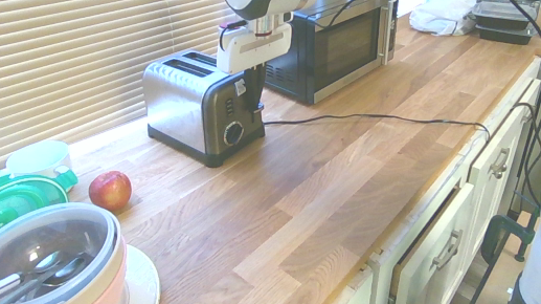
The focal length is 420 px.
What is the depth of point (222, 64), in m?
0.806
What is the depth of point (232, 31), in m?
0.800
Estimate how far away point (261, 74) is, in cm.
90.4
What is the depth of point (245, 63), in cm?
83.7
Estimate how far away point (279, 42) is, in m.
0.912
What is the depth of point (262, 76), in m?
0.908
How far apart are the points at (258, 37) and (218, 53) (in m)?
0.088
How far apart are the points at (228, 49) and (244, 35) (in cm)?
4.5
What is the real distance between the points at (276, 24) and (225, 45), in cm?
11.6
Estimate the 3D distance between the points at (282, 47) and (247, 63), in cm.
11.1
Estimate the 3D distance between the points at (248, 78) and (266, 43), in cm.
8.3
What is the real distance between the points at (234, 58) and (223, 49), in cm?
2.7
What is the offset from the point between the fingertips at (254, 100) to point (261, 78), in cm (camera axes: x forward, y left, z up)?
-2.5, -1.6, 4.7
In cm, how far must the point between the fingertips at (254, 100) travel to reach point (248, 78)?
6.1
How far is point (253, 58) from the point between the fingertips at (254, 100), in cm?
11.6
